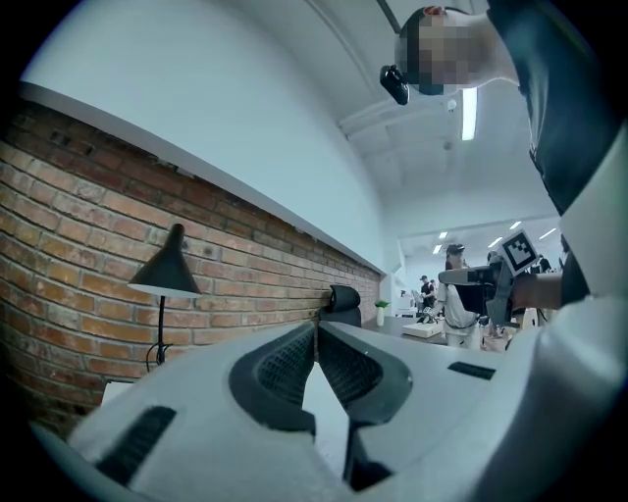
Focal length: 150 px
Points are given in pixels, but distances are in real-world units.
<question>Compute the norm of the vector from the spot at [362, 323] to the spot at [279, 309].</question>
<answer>~49.1 inches</answer>
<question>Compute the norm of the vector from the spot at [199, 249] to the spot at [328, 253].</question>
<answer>~33.2 inches</answer>
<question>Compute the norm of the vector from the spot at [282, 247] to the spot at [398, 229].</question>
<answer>~97.0 inches</answer>
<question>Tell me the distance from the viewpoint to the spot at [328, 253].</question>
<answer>~43.8 inches</answer>
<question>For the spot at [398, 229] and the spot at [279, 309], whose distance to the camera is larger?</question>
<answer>the spot at [398, 229]</answer>
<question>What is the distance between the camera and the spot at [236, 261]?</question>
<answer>~21.4 inches</answer>
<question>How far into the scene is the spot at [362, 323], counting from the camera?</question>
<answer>~60.3 inches</answer>
